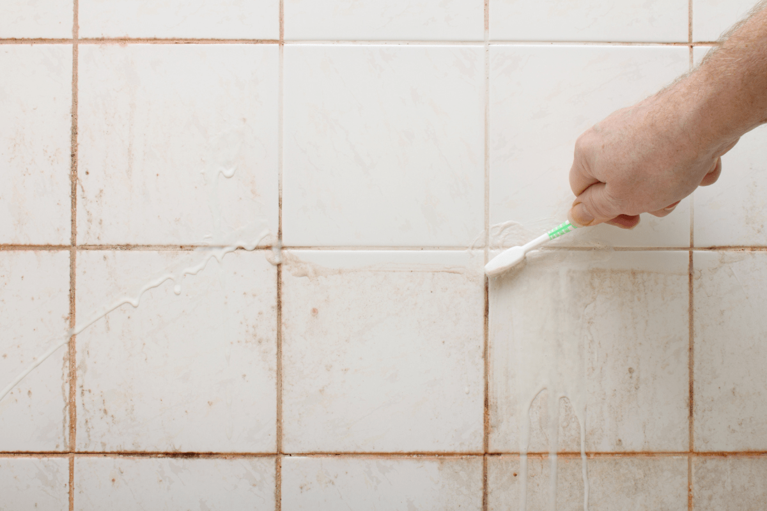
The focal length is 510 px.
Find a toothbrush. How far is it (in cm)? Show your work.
Position in the image: (522, 250)
Edge pixels: (484, 272), (571, 223)
Size in the image = sqrt((571 - 484)^2 + (272 - 223)^2) = 100 px
Actual size ≈ 7.3 cm
Distance = focal length * actual size / size in the image = 510 * 7.3 / 100 = 37.2 cm
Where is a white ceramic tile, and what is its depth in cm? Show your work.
Position in the image: (553, 129)
Edge pixels: (560, 241), (576, 46)
Size in the image = sqrt((576 - 560)^2 + (241 - 46)^2) = 196 px
Actual size ≈ 14.8 cm
Distance = focal length * actual size / size in the image = 510 * 14.8 / 196 = 38.5 cm
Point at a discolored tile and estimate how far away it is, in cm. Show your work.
Position in the image: (590, 353)
Edge pixels: (492, 451), (687, 255)
Size in the image = sqrt((687 - 492)^2 + (451 - 255)^2) = 276 px
Actual size ≈ 20.8 cm
Distance = focal length * actual size / size in the image = 510 * 20.8 / 276 = 38.4 cm
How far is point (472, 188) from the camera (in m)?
0.384
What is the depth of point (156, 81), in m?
0.383
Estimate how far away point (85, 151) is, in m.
0.383
